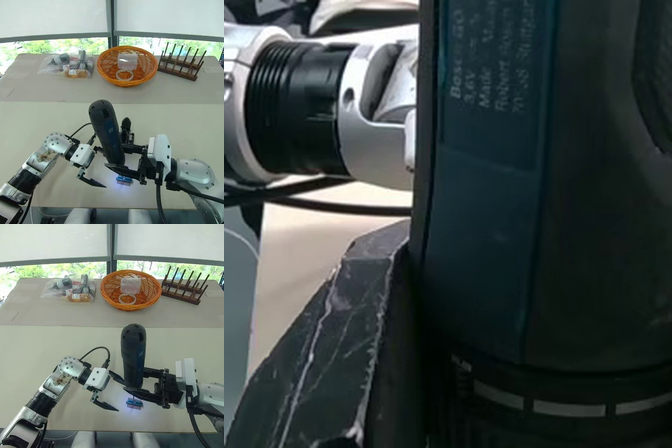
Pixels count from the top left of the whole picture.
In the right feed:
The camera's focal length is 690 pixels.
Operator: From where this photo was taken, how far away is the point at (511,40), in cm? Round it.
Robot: Roughly 6 cm from the viewpoint.
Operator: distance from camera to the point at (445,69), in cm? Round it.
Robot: Its depth is about 7 cm.
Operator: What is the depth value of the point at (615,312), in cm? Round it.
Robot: Around 7 cm.
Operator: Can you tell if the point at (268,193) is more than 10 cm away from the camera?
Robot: yes
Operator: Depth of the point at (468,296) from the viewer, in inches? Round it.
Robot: About 3 in.
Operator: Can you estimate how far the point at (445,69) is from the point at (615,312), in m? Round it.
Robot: I get 0.03 m.
